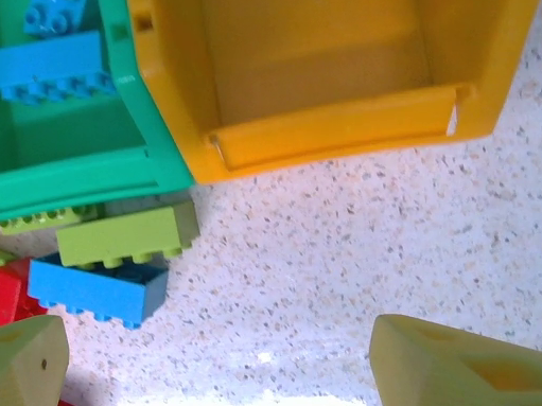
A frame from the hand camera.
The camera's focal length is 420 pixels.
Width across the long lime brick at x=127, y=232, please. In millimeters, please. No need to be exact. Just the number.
23
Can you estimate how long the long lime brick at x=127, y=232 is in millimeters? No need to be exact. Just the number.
69
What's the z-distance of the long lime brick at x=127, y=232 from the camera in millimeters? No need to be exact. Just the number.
196
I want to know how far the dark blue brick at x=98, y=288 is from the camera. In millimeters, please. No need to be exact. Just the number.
201
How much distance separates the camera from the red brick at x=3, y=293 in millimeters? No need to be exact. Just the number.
214
